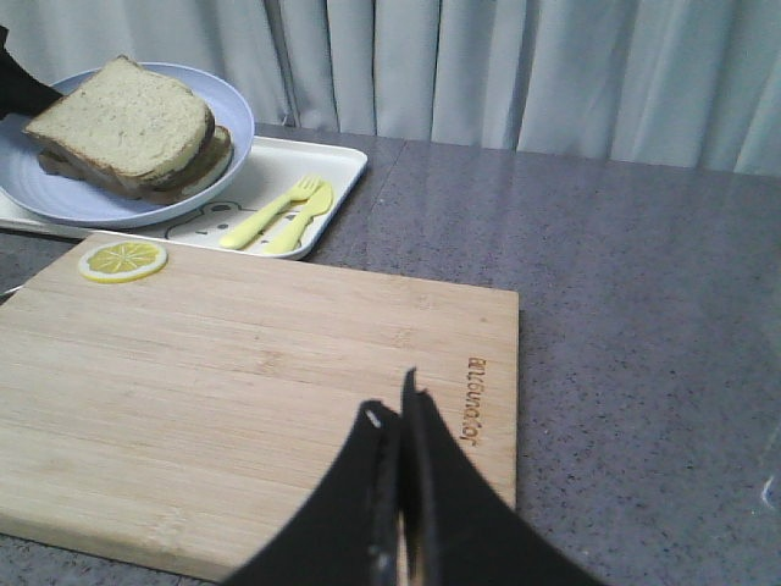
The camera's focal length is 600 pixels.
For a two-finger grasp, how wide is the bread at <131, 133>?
0.119 meters
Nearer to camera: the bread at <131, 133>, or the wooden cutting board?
the wooden cutting board
